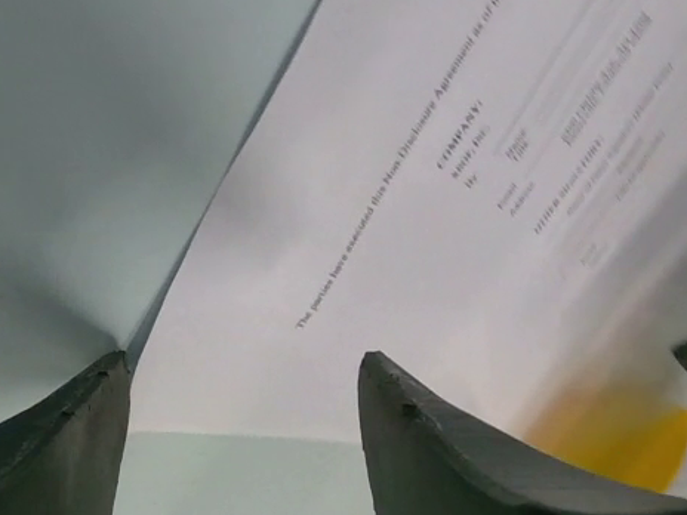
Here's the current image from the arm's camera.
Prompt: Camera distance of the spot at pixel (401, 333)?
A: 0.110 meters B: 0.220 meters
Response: B

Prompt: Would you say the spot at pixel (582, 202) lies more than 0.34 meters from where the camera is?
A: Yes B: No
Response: B

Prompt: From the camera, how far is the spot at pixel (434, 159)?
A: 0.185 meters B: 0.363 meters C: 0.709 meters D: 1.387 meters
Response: A

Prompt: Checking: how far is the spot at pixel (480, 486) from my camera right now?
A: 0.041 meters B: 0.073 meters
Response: B

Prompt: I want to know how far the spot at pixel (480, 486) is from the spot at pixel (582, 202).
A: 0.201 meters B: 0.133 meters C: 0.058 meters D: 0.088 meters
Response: A

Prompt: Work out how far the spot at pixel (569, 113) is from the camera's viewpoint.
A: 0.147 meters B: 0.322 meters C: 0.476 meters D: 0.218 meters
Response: D

